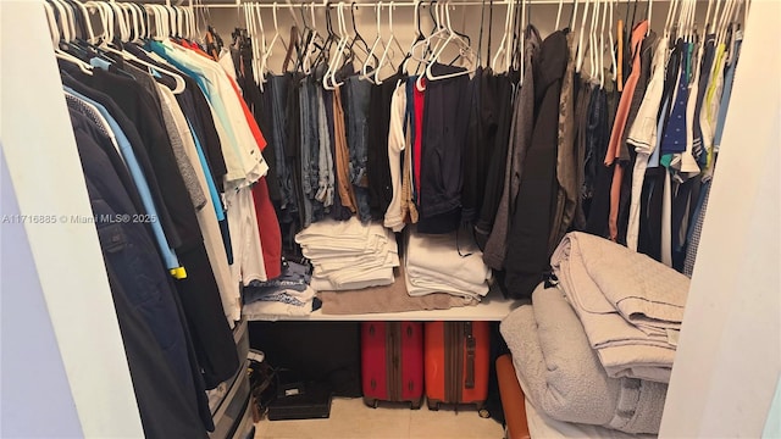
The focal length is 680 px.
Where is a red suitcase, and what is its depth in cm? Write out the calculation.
Position in the image: (457, 364)
Endpoints: (457, 322), (457, 405)
Size in pixels = 405 - 322 = 83 px
Real size: about 33.6 cm
Depth = focal length * real size / size in pixels = 680 * 33.6 / 83 = 275.3 cm
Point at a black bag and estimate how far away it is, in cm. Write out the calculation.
Position in the image: (314, 351)
Endpoints: (249, 329), (360, 367)
Size in pixels = sqrt((360 - 249)^2 + (367 - 329)^2) = 117 px
Real size: about 50.0 cm
Depth = focal length * real size / size in pixels = 680 * 50.0 / 117 = 290.6 cm
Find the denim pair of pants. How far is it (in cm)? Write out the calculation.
Position in the image: (310, 150)
Endpoints: (308, 78), (311, 222)
Size in pixels = sqrt((311 - 308)^2 + (222 - 78)^2) = 144 px
Real size: about 52.4 cm
Depth = focal length * real size / size in pixels = 680 * 52.4 / 144 = 247.4 cm
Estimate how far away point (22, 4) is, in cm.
109.3
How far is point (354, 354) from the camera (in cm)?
287.8
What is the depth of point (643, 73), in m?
2.21
